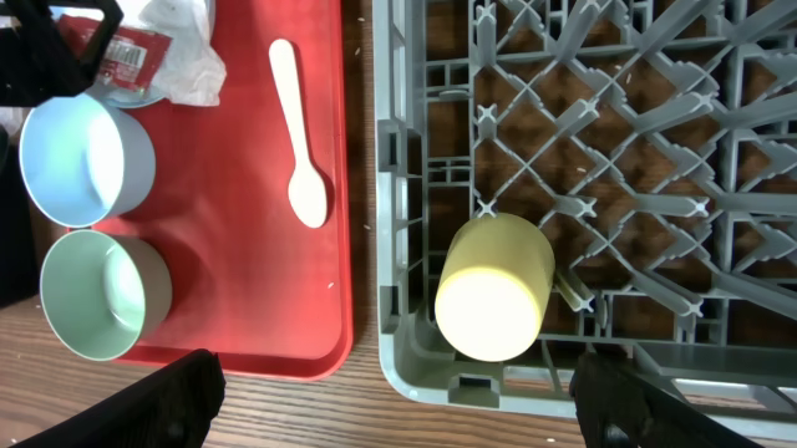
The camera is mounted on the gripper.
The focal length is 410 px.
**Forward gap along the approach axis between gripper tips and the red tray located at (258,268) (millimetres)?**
243 mm

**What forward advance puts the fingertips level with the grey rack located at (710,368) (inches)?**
4.6 in

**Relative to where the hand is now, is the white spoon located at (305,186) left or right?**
left

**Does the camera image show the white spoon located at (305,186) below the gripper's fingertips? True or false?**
false

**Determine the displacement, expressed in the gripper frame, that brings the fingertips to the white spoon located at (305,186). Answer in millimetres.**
left by 76 mm, down by 41 mm, forward by 248 mm

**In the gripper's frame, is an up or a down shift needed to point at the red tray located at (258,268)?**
down

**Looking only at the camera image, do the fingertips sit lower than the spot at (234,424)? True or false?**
false

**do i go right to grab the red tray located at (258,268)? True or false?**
false

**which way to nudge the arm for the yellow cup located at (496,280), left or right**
right

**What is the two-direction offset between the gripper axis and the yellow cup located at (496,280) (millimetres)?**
right by 49 mm, down by 37 mm

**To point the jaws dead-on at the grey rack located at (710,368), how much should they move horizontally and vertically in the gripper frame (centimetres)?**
right by 19.3 cm, down by 11.2 cm

